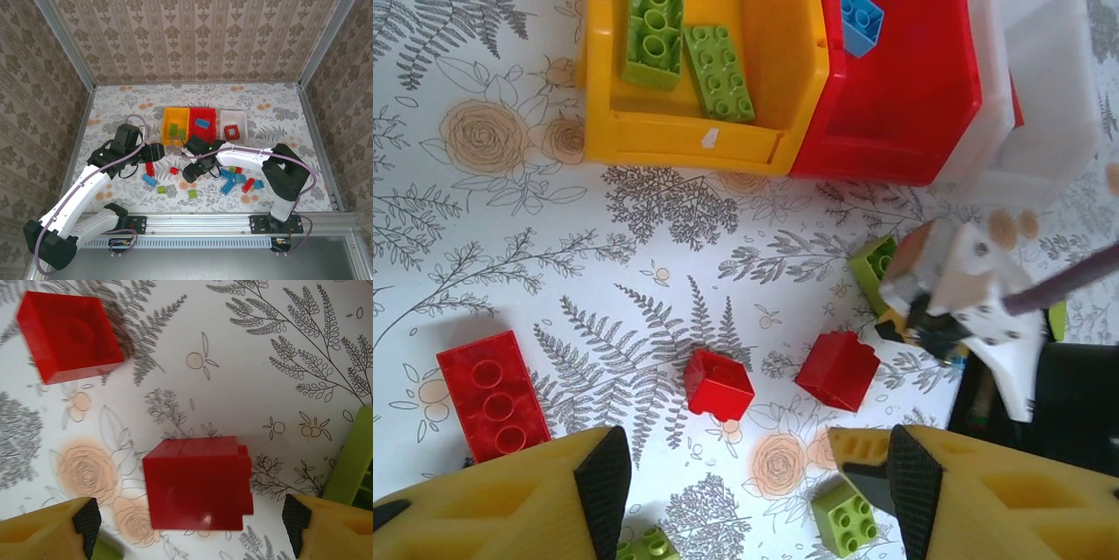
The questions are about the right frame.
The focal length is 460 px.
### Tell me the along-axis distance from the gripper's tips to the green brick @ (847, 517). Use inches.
4.7

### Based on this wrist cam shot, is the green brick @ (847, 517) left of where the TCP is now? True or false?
false

